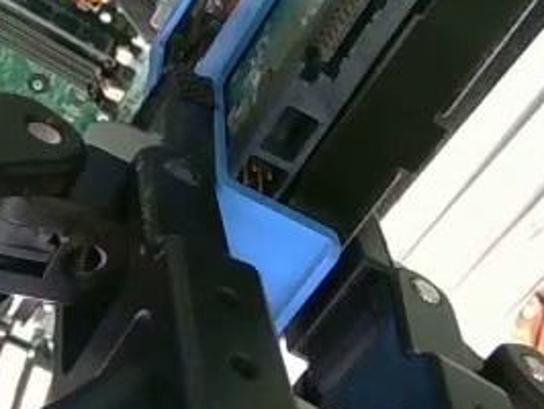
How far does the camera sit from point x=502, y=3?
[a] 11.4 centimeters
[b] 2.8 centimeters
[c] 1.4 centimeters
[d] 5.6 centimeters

a

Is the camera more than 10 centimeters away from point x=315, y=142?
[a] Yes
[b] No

a

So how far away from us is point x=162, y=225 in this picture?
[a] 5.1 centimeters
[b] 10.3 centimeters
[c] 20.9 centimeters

b

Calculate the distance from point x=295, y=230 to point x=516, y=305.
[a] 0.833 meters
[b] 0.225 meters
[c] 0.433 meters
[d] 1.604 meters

c

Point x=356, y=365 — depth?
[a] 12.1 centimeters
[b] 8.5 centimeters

a

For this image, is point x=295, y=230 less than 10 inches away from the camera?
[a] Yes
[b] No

a

